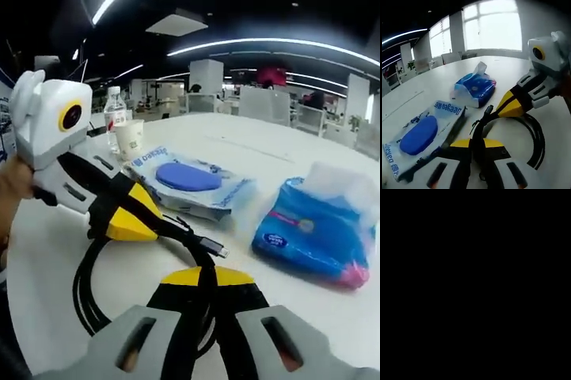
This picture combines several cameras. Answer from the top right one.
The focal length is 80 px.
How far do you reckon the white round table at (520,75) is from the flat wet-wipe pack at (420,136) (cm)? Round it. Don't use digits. Forty-nine centimetres.
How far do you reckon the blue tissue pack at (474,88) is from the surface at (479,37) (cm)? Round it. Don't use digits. Two hundred forty-three centimetres.
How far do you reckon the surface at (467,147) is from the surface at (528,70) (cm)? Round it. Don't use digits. Sixty-two centimetres.
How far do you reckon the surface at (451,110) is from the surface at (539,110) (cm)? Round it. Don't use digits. Twenty-two centimetres.
